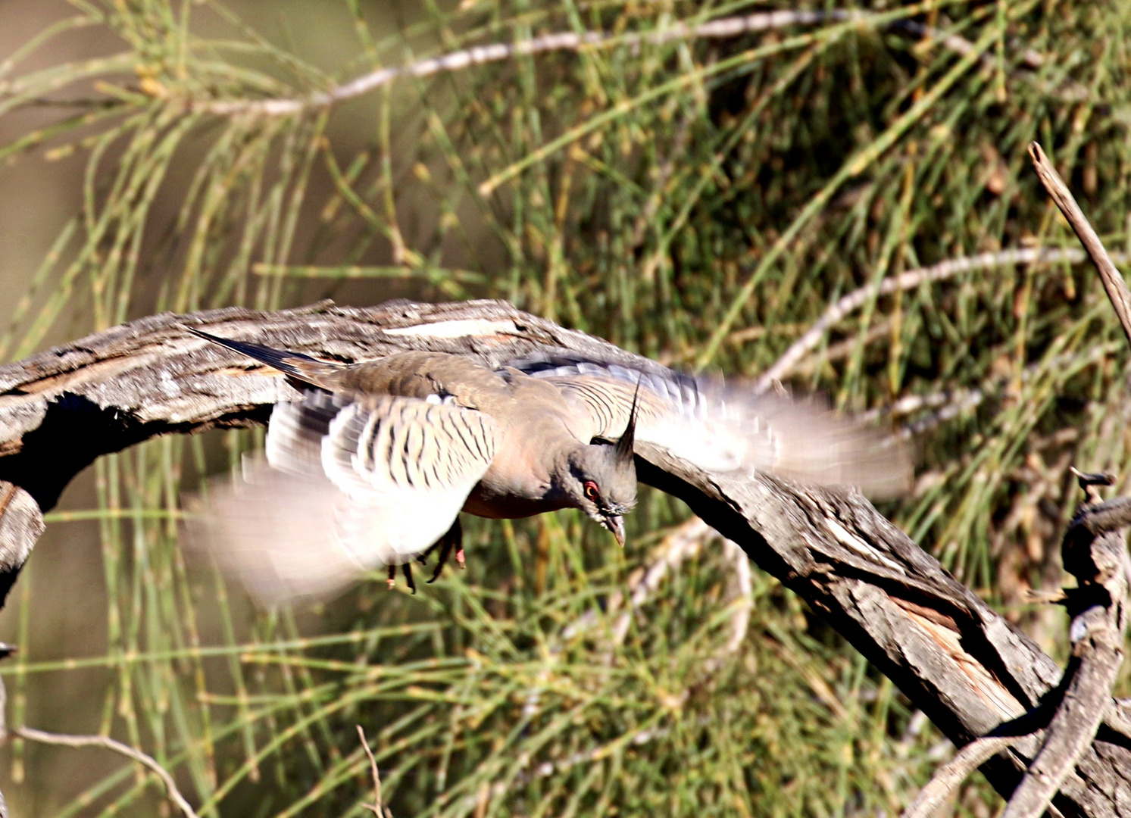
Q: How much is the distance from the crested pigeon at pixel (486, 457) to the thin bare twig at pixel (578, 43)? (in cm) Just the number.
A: 47.6
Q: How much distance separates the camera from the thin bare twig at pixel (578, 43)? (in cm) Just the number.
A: 132.8
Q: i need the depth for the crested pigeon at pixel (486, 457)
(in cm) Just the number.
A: 96.1
